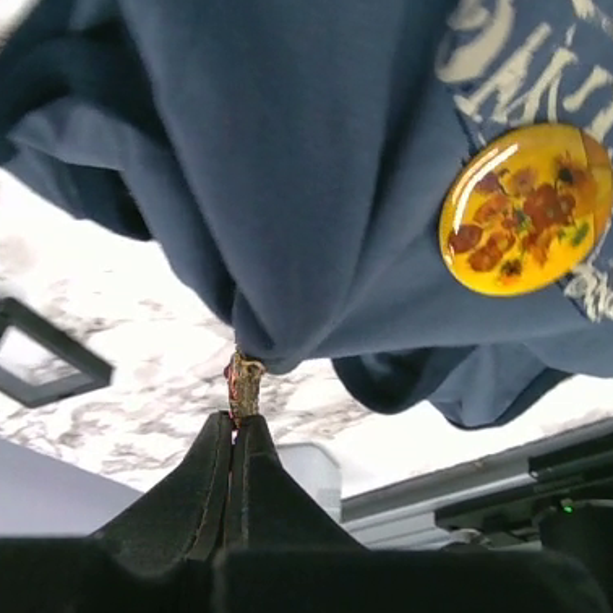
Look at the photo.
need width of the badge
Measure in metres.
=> About 0.05 metres, judging by the image.
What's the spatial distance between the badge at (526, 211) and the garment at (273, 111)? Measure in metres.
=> 0.08 metres or so.
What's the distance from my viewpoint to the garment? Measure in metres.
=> It's 0.16 metres away.
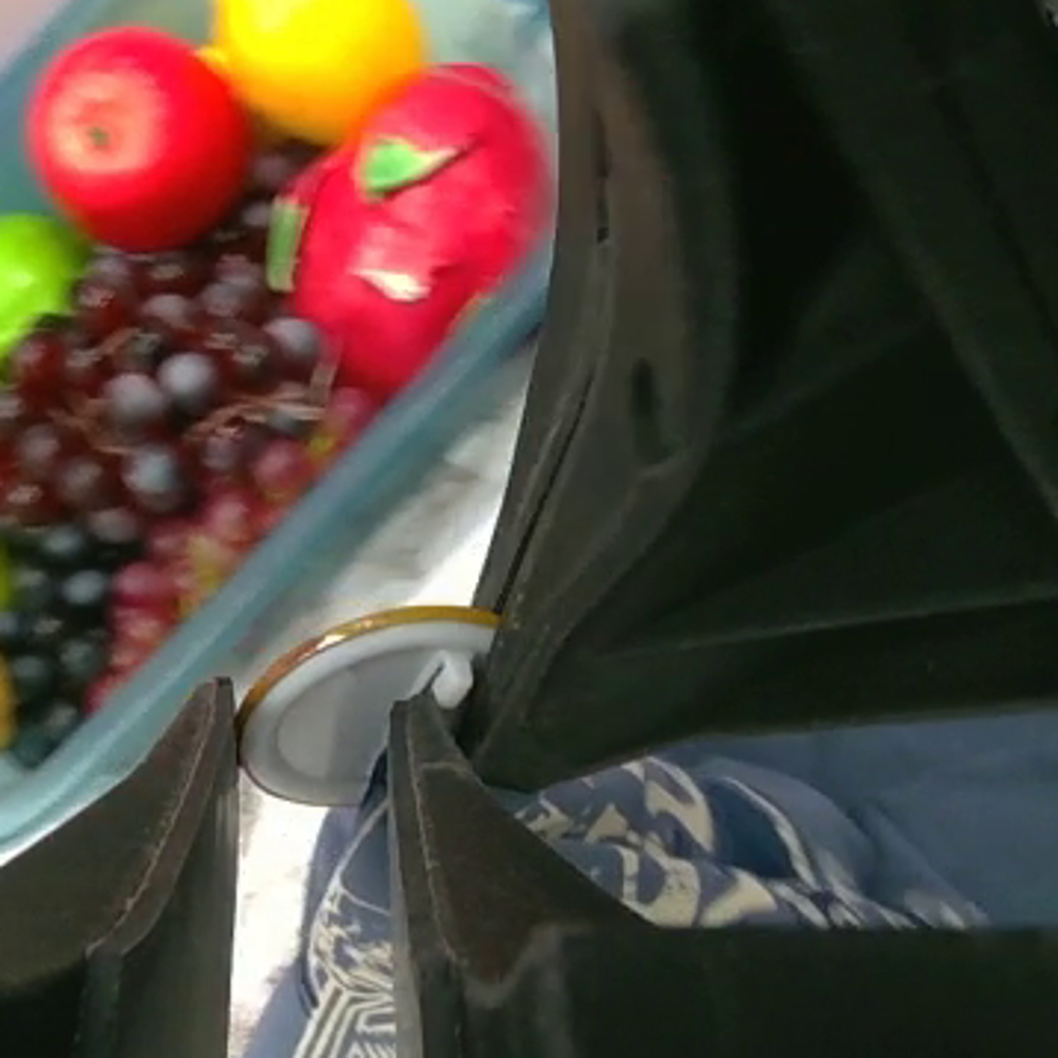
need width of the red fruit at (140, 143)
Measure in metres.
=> About 0.07 metres, judging by the image.
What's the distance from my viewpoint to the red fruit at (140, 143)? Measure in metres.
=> It's 0.40 metres away.
